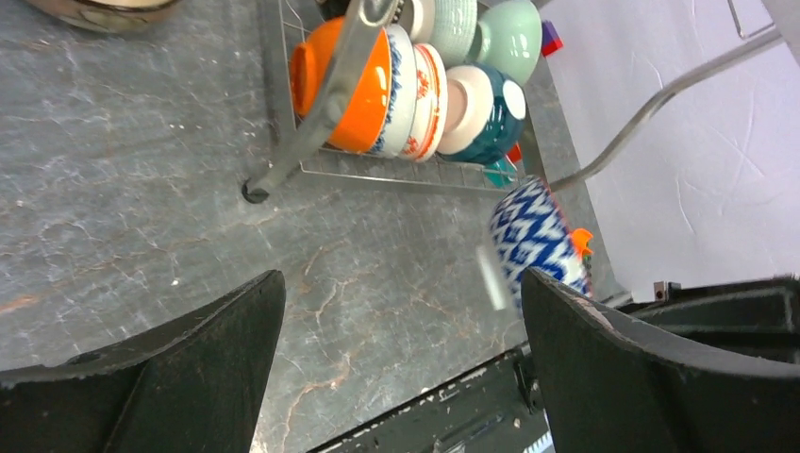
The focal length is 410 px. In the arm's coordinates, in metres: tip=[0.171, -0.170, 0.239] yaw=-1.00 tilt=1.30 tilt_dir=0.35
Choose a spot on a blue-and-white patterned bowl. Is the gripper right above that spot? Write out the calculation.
Blue-and-white patterned bowl: at (401, 110)
Spot straight below the gripper: (222, 330)
Offset right in the image ≈ 0.083 m
Offset up in the image ≈ 0.169 m
Image right, in the arm's axes = (cos(yaw), sin(yaw)) = (cos(-1.00), sin(-1.00)) = (0.540, -0.841)
Image up, in the arm's axes = (-sin(yaw), cos(yaw)) = (0.841, 0.540)
Move = offset right × image right + offset up × image up = 0.083 × (0.540, -0.841) + 0.169 × (0.841, 0.540) = (0.187, 0.021) m
Target = tip + move = (0.171, -0.170) + (0.187, 0.021) = (0.358, -0.149) m
Distance to move = √(0.187² + 0.021²) = 0.188 m
Lined up (within 0.02 m)? 0.188 ≥ 0.02, so no
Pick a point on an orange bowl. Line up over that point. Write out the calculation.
Orange bowl: at (357, 132)
Spot straight below the gripper: (222, 330)
Offset right in the image ≈ 0.057 m
Offset up in the image ≈ 0.151 m
Image right, in the arm's axes = (cos(yaw), sin(yaw)) = (cos(-1.00), sin(-1.00)) = (0.540, -0.841)
Image up, in the arm's axes = (-sin(yaw), cos(yaw)) = (0.841, 0.540)
Move = offset right × image right + offset up × image up = 0.057 × (0.540, -0.841) + 0.151 × (0.841, 0.540) = (0.158, 0.034) m
Target = tip + move = (0.171, -0.170) + (0.158, 0.034) = (0.329, -0.136) m
Distance to move = √(0.158² + 0.034²) = 0.162 m
Already lined up (within 0.02 m)? 0.162 ≥ 0.02, so no
